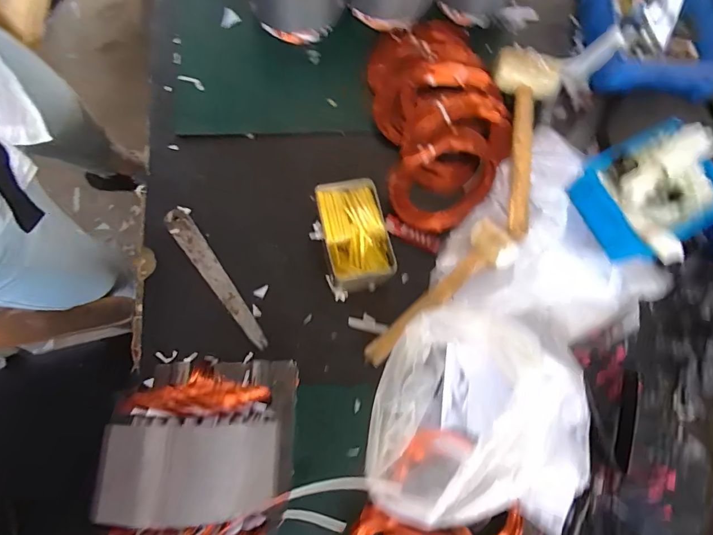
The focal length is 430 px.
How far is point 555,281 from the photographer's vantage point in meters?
0.56

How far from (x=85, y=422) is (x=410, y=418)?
79.4cm

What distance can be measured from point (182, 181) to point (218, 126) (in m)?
0.11

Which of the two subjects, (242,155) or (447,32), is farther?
(447,32)

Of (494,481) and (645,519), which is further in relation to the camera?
(645,519)

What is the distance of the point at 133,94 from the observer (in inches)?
60.17

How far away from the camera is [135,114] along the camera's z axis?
154.2cm

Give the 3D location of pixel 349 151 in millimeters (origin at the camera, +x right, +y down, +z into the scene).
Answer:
(-10, -177, 650)

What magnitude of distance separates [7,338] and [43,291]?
203 mm

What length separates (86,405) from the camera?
3.078 ft

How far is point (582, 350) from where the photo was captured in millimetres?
575

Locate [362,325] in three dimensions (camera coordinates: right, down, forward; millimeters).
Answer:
(9, 78, 573)

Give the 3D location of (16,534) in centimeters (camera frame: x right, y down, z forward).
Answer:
(-60.8, 47.8, 79.2)

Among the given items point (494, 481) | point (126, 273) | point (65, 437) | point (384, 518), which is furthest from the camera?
point (65, 437)

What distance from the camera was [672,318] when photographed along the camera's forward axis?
1.985 ft

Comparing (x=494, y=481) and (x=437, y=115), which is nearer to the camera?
(x=494, y=481)

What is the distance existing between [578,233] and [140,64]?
4.995 ft

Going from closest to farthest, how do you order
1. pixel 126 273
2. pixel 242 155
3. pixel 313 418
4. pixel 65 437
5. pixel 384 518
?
pixel 384 518
pixel 313 418
pixel 242 155
pixel 126 273
pixel 65 437

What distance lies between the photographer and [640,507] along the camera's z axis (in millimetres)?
518

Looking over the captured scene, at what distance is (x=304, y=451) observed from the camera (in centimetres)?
52.5

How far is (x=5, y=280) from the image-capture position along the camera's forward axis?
1.762 ft

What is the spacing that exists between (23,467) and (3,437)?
0.228 ft

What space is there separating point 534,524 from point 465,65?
63.4 centimetres
